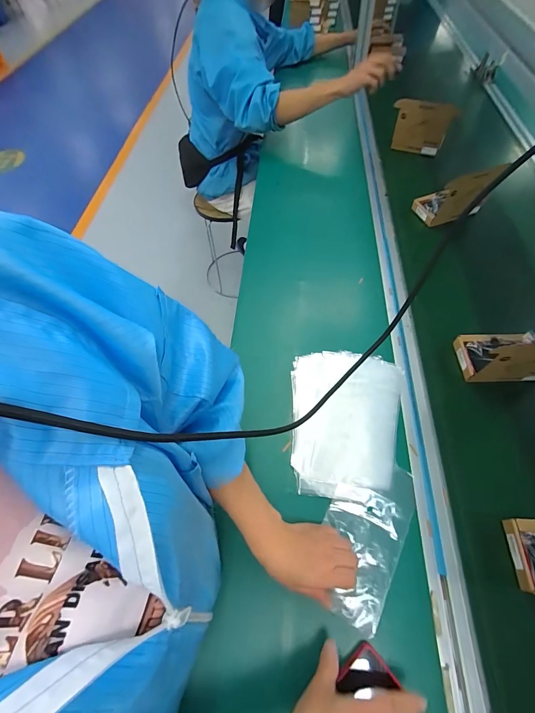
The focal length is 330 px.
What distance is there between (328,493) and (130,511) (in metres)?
0.36

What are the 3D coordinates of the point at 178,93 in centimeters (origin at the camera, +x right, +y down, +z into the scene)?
(-32.3, -95.2, 118.4)

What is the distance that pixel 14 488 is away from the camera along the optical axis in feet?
0.50

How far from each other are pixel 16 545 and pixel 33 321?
103 mm

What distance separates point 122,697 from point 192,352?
23.5 centimetres

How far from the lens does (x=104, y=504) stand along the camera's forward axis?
0.16 m

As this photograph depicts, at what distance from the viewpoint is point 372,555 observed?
0.42 metres

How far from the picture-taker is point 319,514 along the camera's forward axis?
0.45 meters

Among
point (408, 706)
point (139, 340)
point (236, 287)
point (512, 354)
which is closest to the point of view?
point (139, 340)

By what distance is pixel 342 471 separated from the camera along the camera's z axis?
475 millimetres

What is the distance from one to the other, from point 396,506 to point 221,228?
57.24 inches

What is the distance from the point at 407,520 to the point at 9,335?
488 millimetres

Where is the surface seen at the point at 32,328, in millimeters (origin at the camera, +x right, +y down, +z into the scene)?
(-112, -14, 156)

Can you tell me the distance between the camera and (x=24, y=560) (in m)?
0.15

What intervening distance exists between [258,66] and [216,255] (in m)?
0.88

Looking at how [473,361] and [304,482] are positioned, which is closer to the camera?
[304,482]

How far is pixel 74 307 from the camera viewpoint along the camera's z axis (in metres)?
0.17

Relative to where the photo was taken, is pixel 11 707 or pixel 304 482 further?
pixel 304 482

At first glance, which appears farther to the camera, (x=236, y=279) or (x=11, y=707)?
(x=236, y=279)

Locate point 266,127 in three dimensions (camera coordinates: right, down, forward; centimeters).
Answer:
(-0.2, -65.0, 92.8)

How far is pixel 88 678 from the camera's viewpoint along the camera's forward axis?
0.480ft

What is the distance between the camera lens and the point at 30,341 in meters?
0.15

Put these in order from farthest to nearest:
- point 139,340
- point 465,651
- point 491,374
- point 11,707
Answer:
point 491,374 → point 465,651 → point 139,340 → point 11,707
